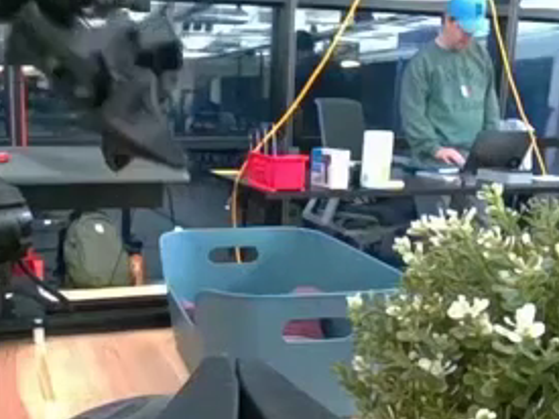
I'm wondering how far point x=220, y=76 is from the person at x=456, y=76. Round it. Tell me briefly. Somewhere around 1.2 m.
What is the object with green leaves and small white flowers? It is a flowering plant, possibly artificial.
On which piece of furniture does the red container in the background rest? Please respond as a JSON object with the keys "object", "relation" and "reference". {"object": "red container", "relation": "on", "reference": "table"}
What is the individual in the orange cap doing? The cap is blue rather than orange, and the individual wearing it is standing at a table with a hand at a laptop.
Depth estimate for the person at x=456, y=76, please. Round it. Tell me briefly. Approximately 3.4 m.
